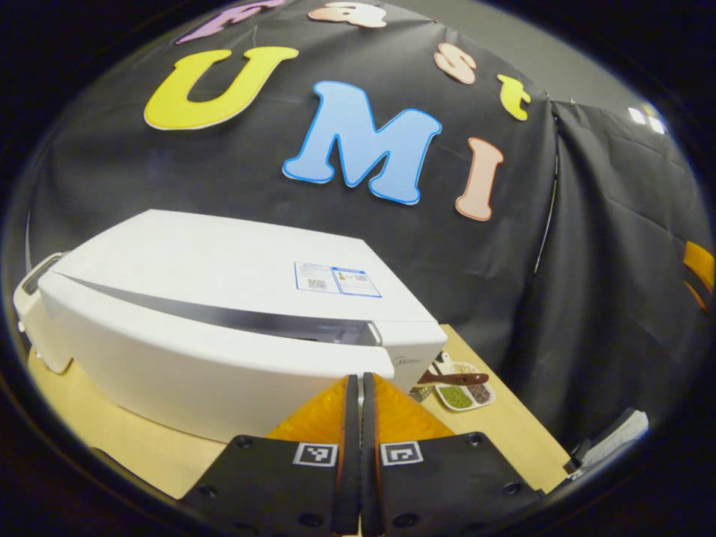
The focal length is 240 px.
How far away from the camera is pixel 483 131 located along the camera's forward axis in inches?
22.43

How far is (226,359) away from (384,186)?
0.549 meters

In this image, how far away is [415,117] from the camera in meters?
0.496

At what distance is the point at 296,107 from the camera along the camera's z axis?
0.400 m

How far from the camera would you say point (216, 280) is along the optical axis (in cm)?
19.0

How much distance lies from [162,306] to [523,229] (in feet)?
3.242

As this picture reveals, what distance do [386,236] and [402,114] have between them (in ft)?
1.252

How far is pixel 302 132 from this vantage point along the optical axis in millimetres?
437

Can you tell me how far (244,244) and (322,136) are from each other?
0.353 m

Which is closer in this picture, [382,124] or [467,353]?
[382,124]

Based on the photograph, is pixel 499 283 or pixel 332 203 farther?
pixel 499 283

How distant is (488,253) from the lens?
2.390 feet

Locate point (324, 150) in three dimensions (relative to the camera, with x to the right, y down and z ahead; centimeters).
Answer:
(-7.7, -30.3, 47.4)

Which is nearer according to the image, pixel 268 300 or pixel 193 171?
pixel 268 300

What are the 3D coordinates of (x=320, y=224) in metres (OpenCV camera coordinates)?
(-0.090, -0.118, 0.553)

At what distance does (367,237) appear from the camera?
0.605 meters

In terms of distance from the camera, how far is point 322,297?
21.5 centimetres

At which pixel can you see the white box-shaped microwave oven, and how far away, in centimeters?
(210, 268), 20.4 centimeters
